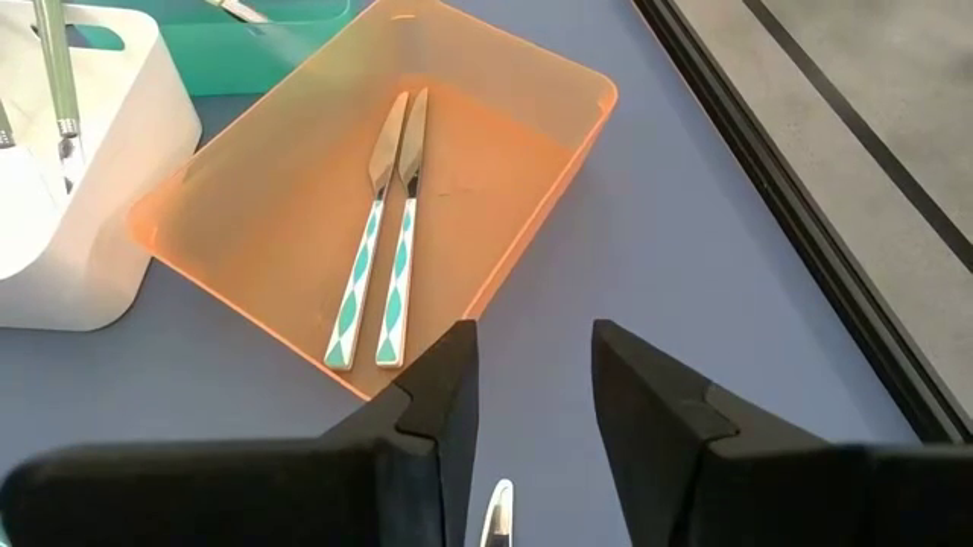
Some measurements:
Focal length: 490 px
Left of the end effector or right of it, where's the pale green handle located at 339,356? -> left
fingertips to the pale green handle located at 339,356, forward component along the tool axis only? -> about 15.4 cm
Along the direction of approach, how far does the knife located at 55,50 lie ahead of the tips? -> about 22.7 cm
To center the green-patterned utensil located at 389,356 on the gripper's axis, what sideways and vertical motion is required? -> 6.5 cm left and 9.2 cm down
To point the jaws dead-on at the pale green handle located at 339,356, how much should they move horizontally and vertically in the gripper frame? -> 9.4 cm left and 9.1 cm down
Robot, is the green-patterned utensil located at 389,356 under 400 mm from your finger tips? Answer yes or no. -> yes
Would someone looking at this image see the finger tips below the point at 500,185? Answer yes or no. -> yes
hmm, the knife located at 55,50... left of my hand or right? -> left
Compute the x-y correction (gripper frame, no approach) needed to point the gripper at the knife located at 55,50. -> 27.0 cm left and 7.6 cm up
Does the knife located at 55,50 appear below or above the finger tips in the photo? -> above
